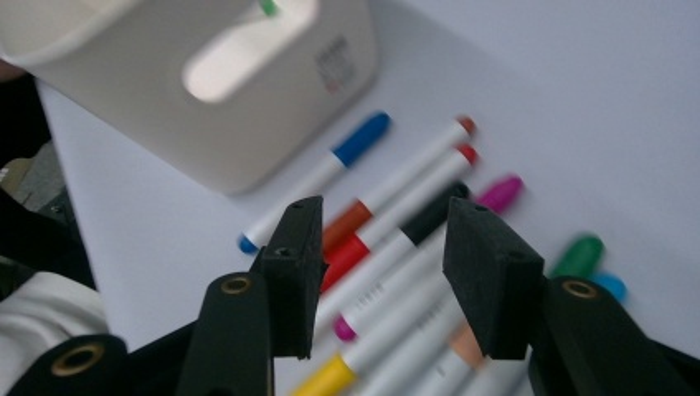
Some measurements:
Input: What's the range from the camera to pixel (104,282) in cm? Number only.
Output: 27.5
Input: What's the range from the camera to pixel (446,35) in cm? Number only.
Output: 28.3
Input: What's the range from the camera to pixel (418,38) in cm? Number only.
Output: 28.9
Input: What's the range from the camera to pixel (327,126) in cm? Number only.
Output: 27.6
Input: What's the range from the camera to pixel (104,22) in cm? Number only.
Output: 13.9
